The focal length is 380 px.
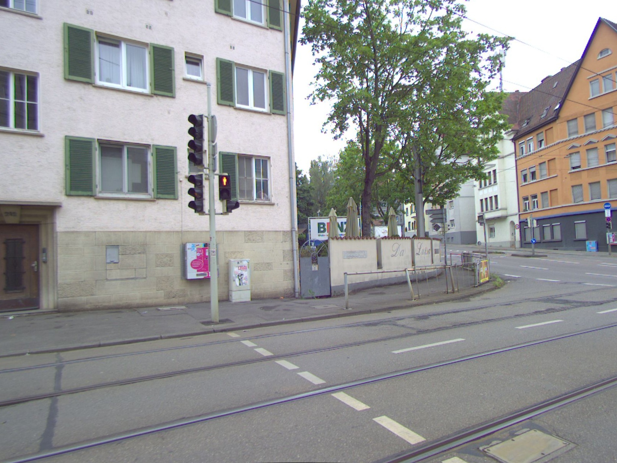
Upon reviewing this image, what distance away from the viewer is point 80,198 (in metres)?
9.95

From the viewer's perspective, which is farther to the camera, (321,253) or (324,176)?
(324,176)

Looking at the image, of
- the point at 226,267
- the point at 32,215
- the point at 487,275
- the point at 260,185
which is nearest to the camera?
the point at 32,215

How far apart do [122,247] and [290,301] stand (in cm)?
495

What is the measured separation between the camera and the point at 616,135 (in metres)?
36.3

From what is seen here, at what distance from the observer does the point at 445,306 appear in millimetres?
9741

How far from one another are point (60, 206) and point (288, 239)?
6.63 metres

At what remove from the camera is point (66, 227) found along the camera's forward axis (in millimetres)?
9773

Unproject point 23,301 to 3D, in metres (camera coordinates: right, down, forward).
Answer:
(-7.24, 1.69, 9.54)

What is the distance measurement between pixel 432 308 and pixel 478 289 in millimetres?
4531

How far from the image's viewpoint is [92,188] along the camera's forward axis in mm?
10069

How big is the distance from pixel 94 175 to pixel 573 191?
44.5 m

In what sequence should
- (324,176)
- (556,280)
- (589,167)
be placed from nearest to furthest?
1. (556,280)
2. (589,167)
3. (324,176)

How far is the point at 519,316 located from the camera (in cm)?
815

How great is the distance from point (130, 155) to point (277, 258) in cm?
539

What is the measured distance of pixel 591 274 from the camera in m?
16.4

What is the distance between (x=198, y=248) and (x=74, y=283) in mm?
3259

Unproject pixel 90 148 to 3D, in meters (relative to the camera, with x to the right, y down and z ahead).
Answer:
(-5.85, -2.14, 10.15)

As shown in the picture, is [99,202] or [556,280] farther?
[556,280]

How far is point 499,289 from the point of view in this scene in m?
12.8

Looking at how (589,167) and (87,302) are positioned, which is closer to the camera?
(87,302)

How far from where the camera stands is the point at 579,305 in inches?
359

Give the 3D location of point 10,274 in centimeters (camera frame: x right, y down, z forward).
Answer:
(-855, 119, 1077)
